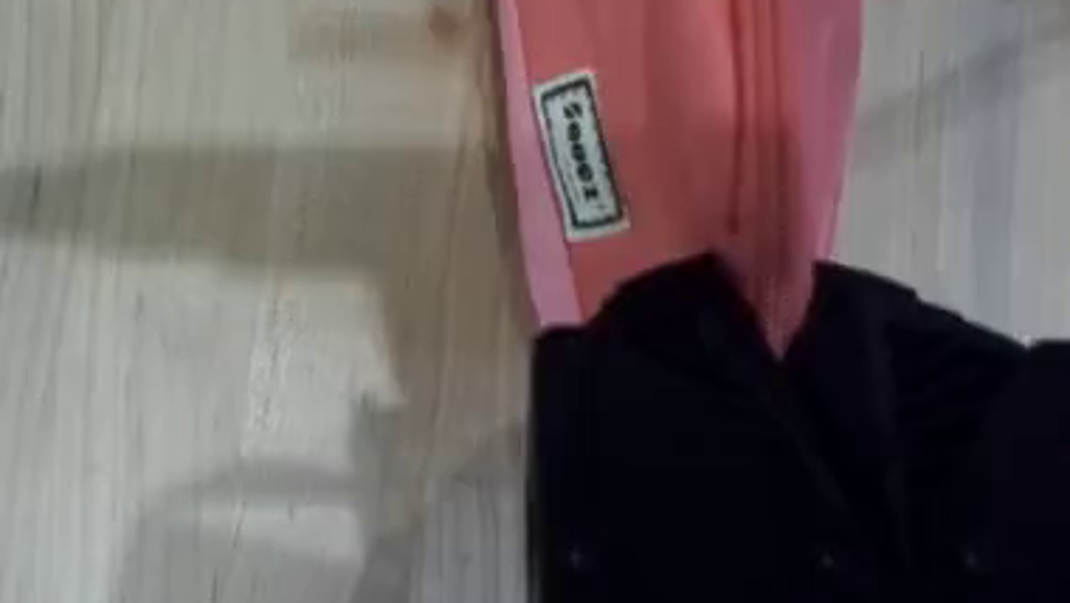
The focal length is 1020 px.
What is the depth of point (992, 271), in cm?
29.0
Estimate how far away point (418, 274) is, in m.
0.27
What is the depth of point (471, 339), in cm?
26.7
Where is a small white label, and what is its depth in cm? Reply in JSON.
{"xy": [595, 221], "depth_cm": 20.7}
